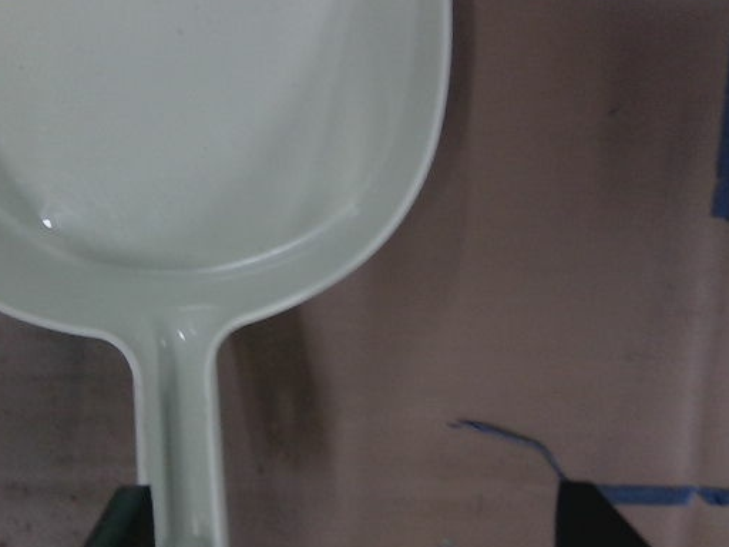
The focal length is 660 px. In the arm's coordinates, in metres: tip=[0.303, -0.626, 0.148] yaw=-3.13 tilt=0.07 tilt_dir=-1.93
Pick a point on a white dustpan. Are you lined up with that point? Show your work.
White dustpan: at (147, 131)
Going straight down, the gripper lands at: (322, 369)
Offset right in the picture: about -0.076 m
Offset up in the picture: about 0.111 m
Picture right, in the arm's axes = (cos(yaw), sin(yaw)) = (cos(-3.13), sin(-3.13)) = (-1.000, -0.012)
Picture up, in the arm's axes = (-sin(yaw), cos(yaw)) = (0.012, -1.000)
Move = offset right * picture right + offset up * picture up = -0.076 * (-1.000, -0.012) + 0.111 * (0.012, -1.000) = (0.077, -0.110) m
Target = tip + move = (0.303, -0.626) + (0.077, -0.110) = (0.380, -0.736) m
Length of the move = sqrt(0.077^2 + (-0.110)^2) = 0.134 m
Lined up (within 0.02 m)? 0.134 >= 0.02, so no
